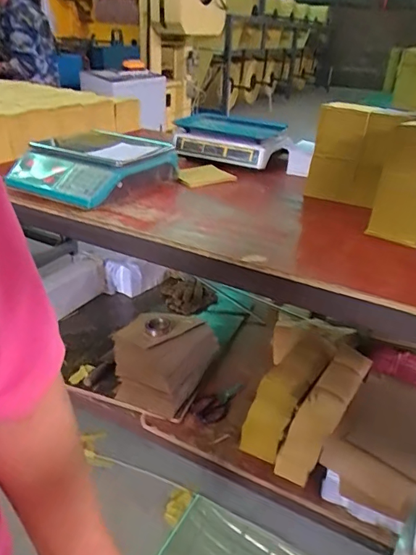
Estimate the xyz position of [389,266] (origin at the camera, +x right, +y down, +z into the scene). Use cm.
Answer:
(32.9, -2.0, 79.8)

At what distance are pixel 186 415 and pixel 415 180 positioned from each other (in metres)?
0.764

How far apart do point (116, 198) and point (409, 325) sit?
25.48 inches

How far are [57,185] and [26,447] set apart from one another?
0.726 metres

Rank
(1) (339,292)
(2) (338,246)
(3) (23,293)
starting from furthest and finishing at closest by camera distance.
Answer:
1. (2) (338,246)
2. (1) (339,292)
3. (3) (23,293)

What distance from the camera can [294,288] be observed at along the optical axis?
30.46 inches

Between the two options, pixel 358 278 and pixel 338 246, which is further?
pixel 338 246

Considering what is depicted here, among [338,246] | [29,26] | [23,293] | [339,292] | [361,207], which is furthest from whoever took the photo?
[29,26]

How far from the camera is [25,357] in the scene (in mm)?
338

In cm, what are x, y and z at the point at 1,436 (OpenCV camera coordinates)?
(-16.2, 12.4, 34.5)

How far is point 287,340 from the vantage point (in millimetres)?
1275

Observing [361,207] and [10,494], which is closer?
[10,494]

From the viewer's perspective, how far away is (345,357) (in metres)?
1.060

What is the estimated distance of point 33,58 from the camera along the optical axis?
2.403 metres

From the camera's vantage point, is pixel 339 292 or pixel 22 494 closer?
pixel 22 494

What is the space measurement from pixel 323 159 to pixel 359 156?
0.114 m

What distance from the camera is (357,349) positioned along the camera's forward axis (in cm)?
113.1

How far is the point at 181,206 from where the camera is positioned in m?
1.027

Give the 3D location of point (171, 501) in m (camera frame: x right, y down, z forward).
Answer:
(-0.105, 0.651, 1.277)

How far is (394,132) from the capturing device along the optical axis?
914 mm

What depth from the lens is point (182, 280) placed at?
169.6 cm

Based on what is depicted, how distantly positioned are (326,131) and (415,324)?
0.565 m

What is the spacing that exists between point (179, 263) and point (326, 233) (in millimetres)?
312
